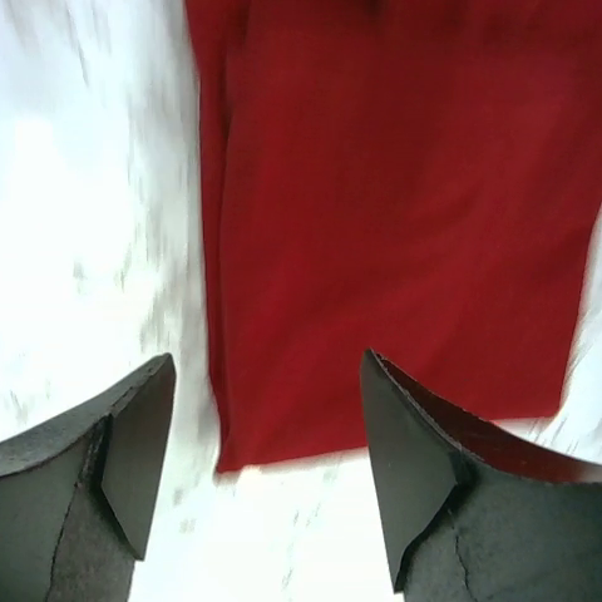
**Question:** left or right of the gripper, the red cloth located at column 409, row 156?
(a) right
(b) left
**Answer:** (a) right

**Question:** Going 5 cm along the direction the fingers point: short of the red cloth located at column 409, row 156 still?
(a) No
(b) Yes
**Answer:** (b) Yes

